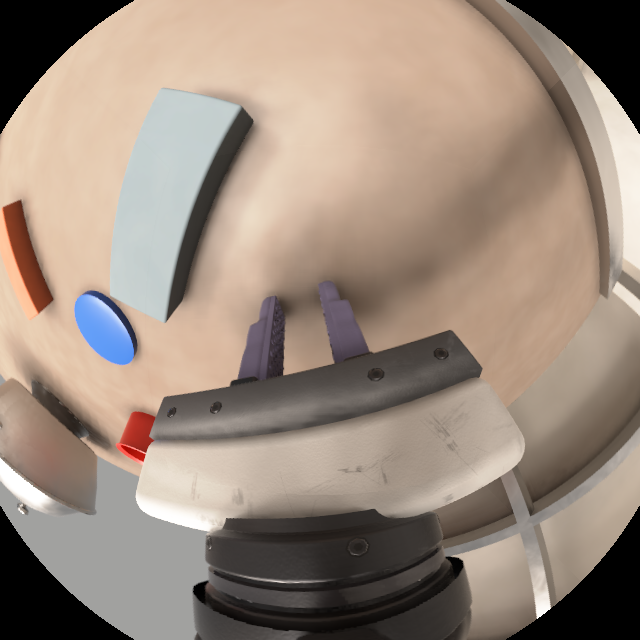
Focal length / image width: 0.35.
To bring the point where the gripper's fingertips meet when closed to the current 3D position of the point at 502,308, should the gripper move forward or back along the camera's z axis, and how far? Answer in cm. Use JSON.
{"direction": "forward", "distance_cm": 2.1}

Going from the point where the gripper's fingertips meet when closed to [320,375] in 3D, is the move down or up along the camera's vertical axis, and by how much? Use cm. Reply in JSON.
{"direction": "down", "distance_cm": 2.9}

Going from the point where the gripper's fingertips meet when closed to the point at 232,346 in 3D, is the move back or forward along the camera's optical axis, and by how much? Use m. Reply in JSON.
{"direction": "forward", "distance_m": 0.020}

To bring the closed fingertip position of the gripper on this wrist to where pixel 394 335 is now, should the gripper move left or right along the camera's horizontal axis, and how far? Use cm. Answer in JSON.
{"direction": "right", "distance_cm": 7.5}

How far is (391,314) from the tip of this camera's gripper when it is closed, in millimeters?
70

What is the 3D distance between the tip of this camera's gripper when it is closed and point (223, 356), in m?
0.086

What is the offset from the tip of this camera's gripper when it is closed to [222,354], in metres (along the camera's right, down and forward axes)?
(-0.070, 0.042, 0.024)

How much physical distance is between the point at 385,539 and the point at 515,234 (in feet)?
0.710

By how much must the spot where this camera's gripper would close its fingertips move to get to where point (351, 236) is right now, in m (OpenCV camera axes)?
(0.032, -0.038, -0.023)

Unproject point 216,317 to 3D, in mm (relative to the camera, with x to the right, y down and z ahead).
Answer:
(-77, -2, 154)

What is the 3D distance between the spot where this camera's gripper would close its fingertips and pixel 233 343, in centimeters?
6.7

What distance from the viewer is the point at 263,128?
87 mm

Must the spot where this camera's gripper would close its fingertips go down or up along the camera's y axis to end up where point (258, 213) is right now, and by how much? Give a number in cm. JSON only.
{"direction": "up", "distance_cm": 4.9}

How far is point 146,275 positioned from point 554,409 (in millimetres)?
748

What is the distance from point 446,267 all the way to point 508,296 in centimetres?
9.6

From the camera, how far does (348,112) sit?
84 millimetres

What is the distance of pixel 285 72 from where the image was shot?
66mm

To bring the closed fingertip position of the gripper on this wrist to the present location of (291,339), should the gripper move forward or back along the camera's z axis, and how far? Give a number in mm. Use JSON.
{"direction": "forward", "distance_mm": 20}

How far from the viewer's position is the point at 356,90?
75mm

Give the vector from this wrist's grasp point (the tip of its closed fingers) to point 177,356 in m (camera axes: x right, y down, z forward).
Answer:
(-0.118, 0.046, 0.022)
